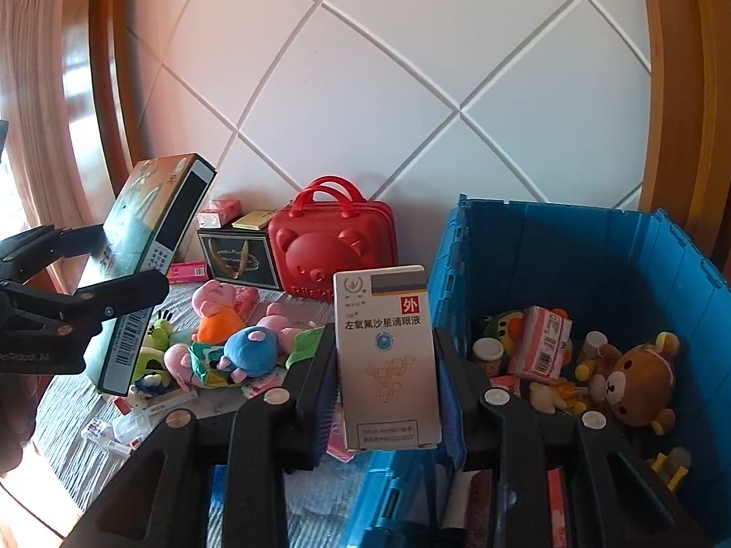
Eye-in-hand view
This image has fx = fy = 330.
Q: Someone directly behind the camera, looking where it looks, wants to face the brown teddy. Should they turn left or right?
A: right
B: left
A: A
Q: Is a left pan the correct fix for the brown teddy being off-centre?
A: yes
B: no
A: B
